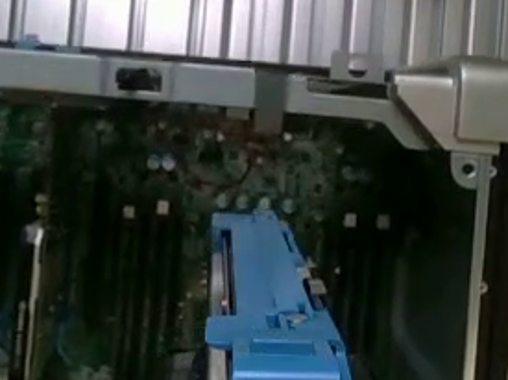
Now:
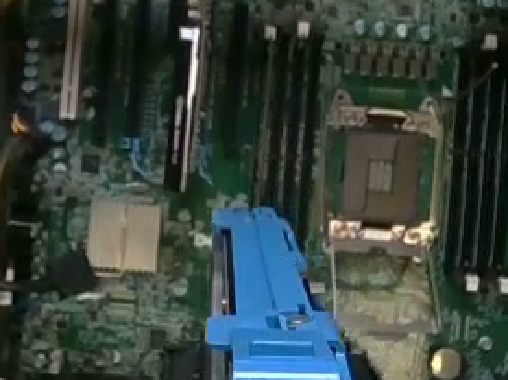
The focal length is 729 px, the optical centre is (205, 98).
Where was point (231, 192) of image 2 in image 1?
[94, 365]
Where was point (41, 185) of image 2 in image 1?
out of view
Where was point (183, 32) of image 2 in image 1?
[28, 233]
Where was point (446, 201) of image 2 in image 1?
hidden
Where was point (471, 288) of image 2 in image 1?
out of view
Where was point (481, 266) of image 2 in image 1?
out of view
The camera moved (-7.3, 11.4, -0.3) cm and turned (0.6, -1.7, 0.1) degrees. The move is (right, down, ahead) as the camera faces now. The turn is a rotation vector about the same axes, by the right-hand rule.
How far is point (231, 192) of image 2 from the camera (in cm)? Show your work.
In image 1: (94, 365)
Lens distortion: small
Without the rotation = (94, 365) rotated by (-0.6, 1.7, -0.1) degrees = (116, 373)
Shift in y = 373 - 192 = 181 px
Pixels from centre = 373 - 98 = 275 px
Depth = (focal length * move down - pixels from centre * move ahead) / shift = (729 * 11.4 - 275 * (-0.3)) / 181 = (8310.6 - (-82.5)) / 181 = 8393.1 / 181 = 46.4 cm
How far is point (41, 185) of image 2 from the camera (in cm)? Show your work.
In image 1: out of view, so can't triangulate
Estimated depth ~ 46.3 cm
